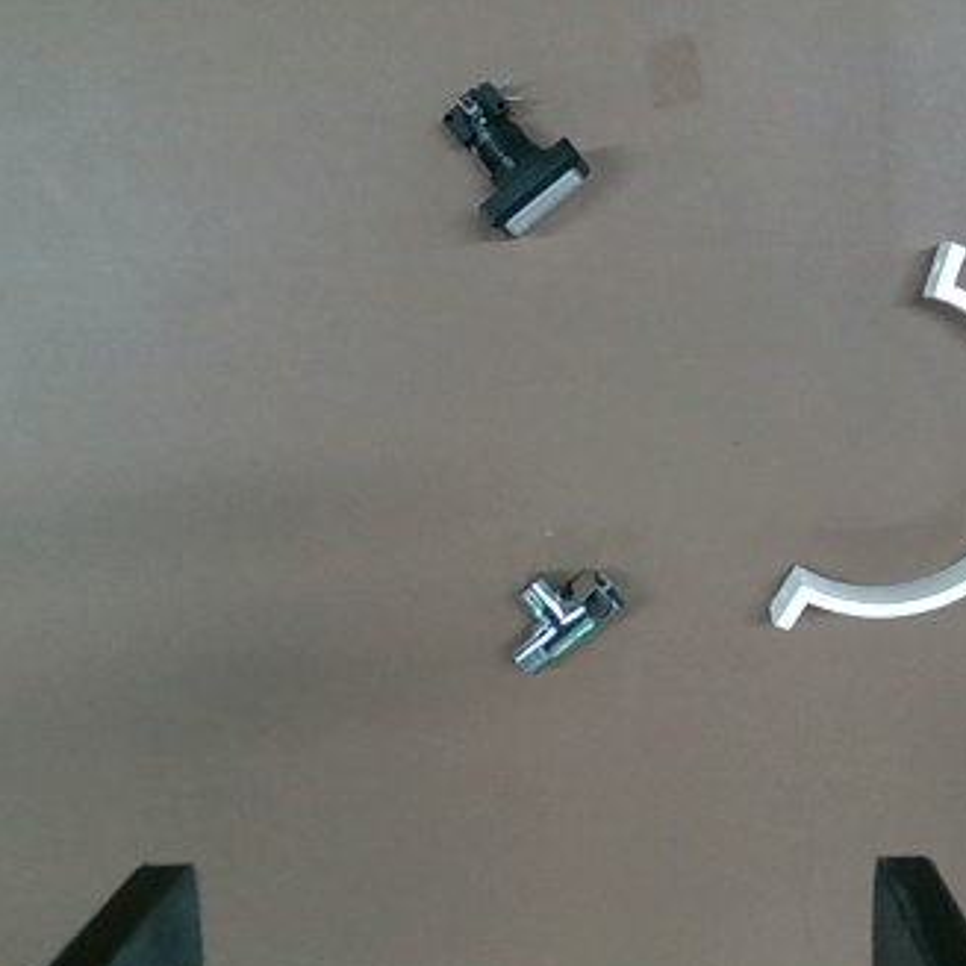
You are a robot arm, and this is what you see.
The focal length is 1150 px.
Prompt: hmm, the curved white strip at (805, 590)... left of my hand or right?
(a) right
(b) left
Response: a

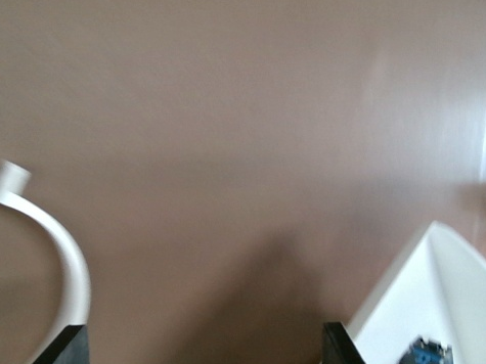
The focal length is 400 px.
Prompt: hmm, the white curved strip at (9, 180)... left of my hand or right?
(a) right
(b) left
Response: b

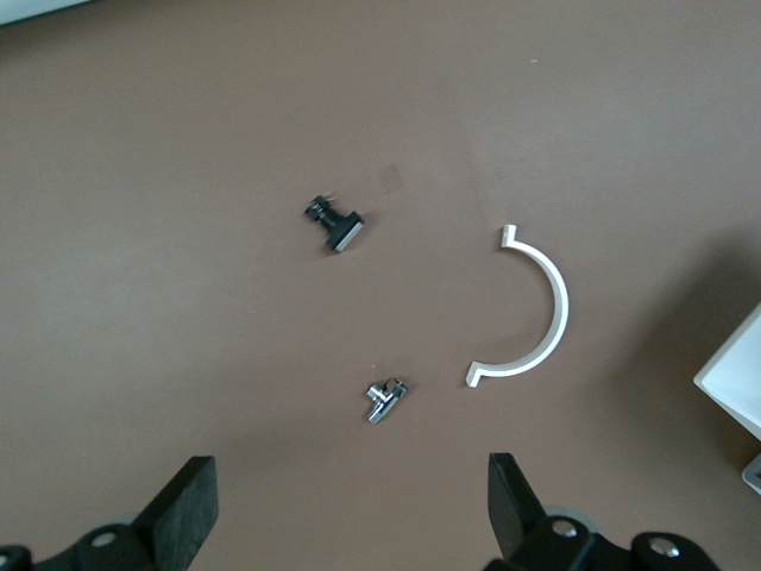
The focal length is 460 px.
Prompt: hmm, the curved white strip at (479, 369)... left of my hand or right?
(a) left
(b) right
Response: b

